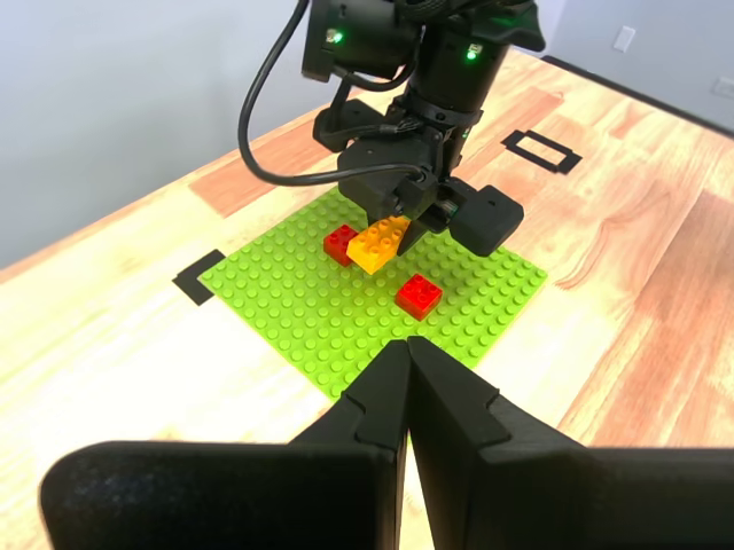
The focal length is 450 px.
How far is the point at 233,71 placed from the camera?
43.47 inches

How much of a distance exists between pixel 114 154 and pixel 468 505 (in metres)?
1.123

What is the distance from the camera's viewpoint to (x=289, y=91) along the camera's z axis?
4.165 ft

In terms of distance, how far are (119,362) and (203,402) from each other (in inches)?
3.32

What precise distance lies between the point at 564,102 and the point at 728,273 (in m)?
0.358

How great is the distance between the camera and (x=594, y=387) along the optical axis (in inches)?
15.40

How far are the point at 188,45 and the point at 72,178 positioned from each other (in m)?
0.379

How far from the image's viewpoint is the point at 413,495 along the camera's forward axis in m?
0.331

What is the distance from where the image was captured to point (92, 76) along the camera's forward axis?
86.5cm

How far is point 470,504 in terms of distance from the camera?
0.200ft

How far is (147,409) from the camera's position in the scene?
35.4 centimetres

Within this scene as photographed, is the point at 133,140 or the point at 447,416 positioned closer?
the point at 447,416

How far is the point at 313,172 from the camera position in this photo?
1.819 feet

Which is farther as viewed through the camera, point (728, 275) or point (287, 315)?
point (728, 275)

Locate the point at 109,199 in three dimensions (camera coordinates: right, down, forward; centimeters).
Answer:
(-58.6, -17.1, 103.2)

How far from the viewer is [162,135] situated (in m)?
1.051

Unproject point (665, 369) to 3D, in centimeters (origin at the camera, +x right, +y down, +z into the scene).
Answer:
(27.6, 8.7, 40.8)

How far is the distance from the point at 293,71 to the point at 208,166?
81.4 centimetres

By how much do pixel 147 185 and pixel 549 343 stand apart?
39.72 inches

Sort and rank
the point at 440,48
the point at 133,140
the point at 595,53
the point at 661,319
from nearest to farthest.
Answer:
the point at 440,48
the point at 661,319
the point at 133,140
the point at 595,53

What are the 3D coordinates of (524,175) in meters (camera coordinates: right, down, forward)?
(0.207, -0.126, 0.579)

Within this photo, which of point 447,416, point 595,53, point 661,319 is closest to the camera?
point 447,416

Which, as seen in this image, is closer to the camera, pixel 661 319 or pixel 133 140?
pixel 661 319
